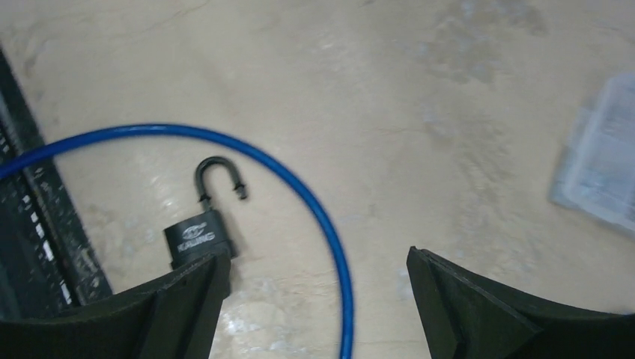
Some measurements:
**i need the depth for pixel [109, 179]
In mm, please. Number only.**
324

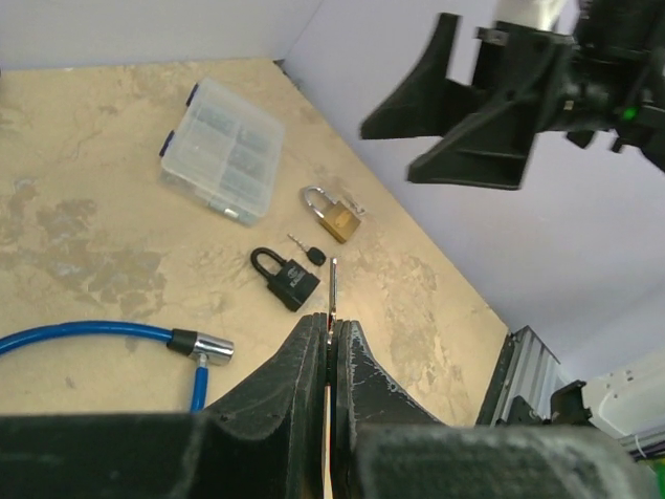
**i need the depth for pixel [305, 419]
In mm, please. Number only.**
72

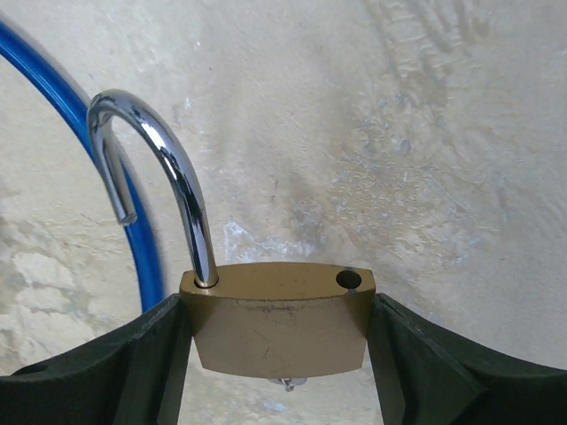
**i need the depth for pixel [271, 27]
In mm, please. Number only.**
171

